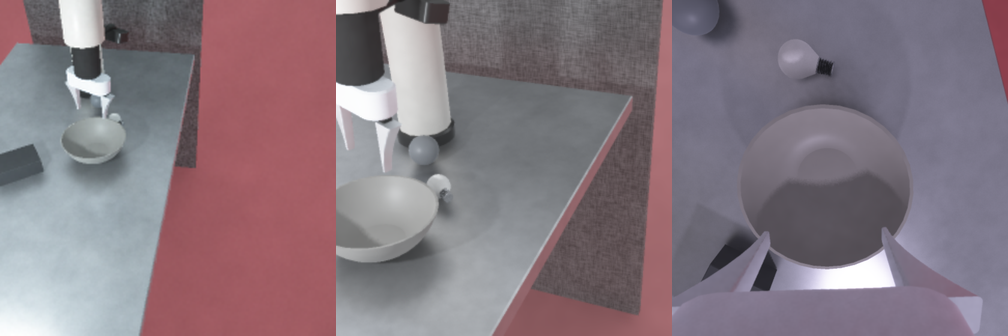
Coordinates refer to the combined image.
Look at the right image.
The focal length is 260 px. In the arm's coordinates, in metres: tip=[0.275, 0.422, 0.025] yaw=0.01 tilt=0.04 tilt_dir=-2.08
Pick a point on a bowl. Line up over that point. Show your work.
Bowl: pixel (825, 186)
Going straight down, the gripper lands at: (833, 176)
Offset right in the image ≈ -0.008 m
Offset up in the image ≈ -0.011 m
Image right, in the arm's axes = (cos(yaw), sin(yaw)) = (cos(0.01), sin(0.01)) = (1.000, 0.010)
Image up, in the arm's axes = (-sin(yaw), cos(yaw)) = (-0.010, 1.000)
Move = offset right * image right + offset up * image up = -0.008 * (1.000, 0.010) + (-0.011) * (-0.010, 1.000) = (-0.008, -0.011) m
New position = tip + move = (0.275, 0.422) + (-0.008, -0.011) = (0.267, 0.411) m
Length of the move = sqrt((-0.008)^2 + (-0.011)^2) = 0.014 m
Lined up before moving (within 0.02 m)? 0.014 < 0.02, so yes
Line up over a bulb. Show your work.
Bulb: pixel (802, 60)
Going straight down, the gripper lands at: (833, 176)
Offset right in the image ≈ -0.020 m
Offset up in the image ≈ 0.107 m
Image right, in the arm's axes = (cos(yaw), sin(yaw)) = (cos(0.01), sin(0.01)) = (1.000, 0.010)
Image up, in the arm's axes = (-sin(yaw), cos(yaw)) = (-0.010, 1.000)
Move = offset right * image right + offset up * image up = -0.020 * (1.000, 0.010) + 0.107 * (-0.010, 1.000) = (-0.021, 0.107) m
New position = tip + move = (0.275, 0.422) + (-0.021, 0.107) = (0.254, 0.529) m
Length of the move = sqrt((-0.021)^2 + 0.107^2) = 0.109 m
Lined up before moving (within 0.02 m)? 0.109 >= 0.02, so no
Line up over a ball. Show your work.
Ball: pixel (695, 15)
Going straight down, the gripper lands at: (833, 176)
Offset right in the image ≈ -0.098 m
Offset up in the image ≈ 0.141 m
Image right, in the arm's axes = (cos(yaw), sin(yaw)) = (cos(0.01), sin(0.01)) = (1.000, 0.010)
Image up, in the arm's axes = (-sin(yaw), cos(yaw)) = (-0.010, 1.000)
Move = offset right * image right + offset up * image up = -0.098 * (1.000, 0.010) + 0.141 * (-0.010, 1.000) = (-0.099, 0.140) m
New position = tip + move = (0.275, 0.422) + (-0.099, 0.140) = (0.176, 0.562) m
Length of the move = sqrt((-0.099)^2 + 0.140^2) = 0.171 m
Lined up before moving (within 0.02 m)? 0.171 >= 0.02, so no
